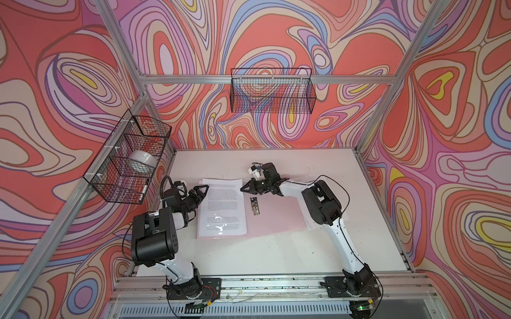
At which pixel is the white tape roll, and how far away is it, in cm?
(143, 161), 74.7 cm
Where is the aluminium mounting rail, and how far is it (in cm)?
(127, 289), 75.5 cm
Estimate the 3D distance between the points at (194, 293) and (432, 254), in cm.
89.4
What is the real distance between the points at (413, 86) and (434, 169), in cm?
37.9
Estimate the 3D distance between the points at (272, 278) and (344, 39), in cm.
103.8
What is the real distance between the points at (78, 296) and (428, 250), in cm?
123.1
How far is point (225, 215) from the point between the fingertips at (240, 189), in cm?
16.3
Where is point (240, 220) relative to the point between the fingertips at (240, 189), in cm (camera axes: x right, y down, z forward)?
0.7, 13.2, -10.6
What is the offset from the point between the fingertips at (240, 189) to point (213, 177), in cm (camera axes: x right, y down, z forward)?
-15.5, -5.8, 6.2
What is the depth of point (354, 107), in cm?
107.1
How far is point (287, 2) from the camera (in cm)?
74.5
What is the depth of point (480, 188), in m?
0.58
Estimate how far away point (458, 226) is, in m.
0.65
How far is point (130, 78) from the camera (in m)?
0.87
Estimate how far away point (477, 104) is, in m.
0.59
